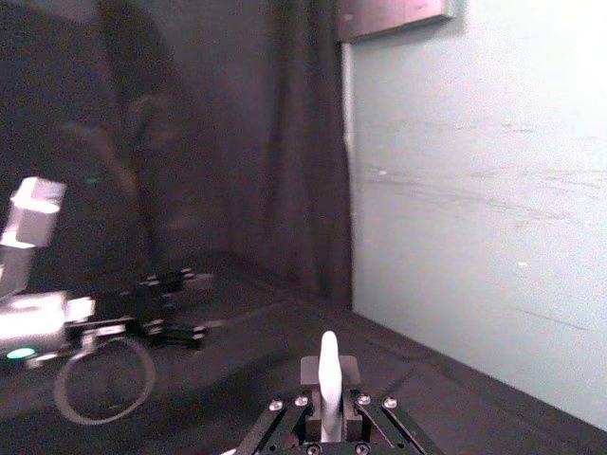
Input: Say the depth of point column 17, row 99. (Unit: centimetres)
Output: I'd say 64.5 centimetres.
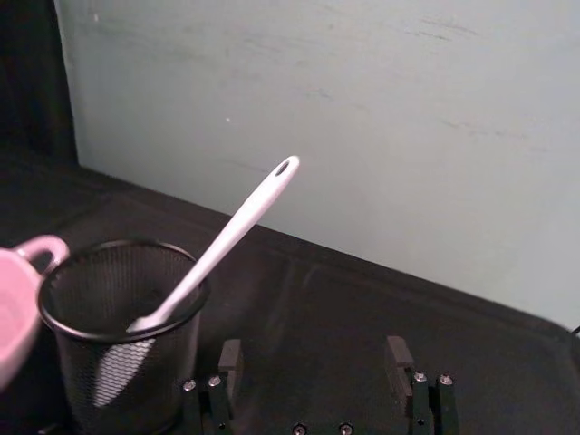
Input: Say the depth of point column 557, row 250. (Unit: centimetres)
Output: I'd say 66.6 centimetres.
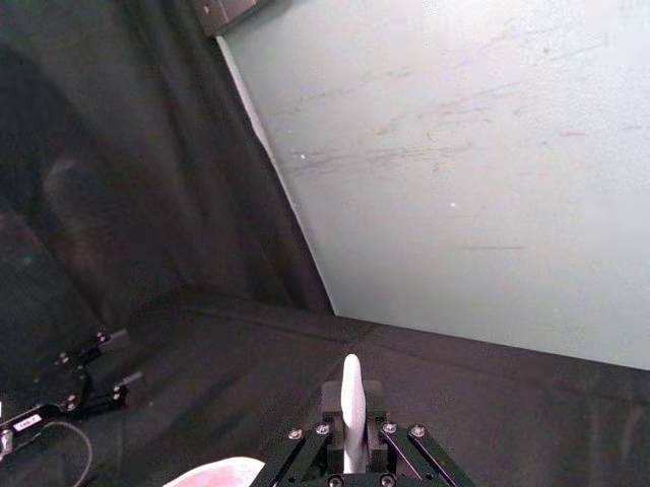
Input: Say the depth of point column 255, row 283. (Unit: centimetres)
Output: I'd say 100.9 centimetres.
